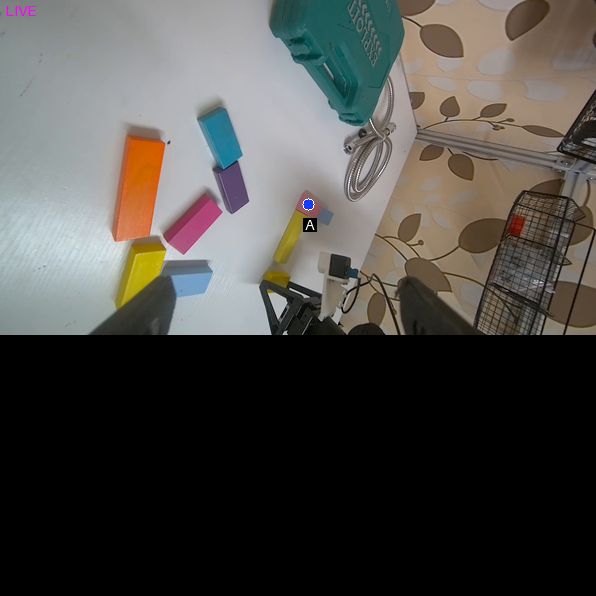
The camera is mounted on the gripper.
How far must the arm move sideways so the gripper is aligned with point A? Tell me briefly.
The lateral move that lines the hand up with point A is 1.5 in right.
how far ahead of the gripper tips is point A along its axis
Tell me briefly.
To be level with point A, the gripper must still advance 10.8 in.
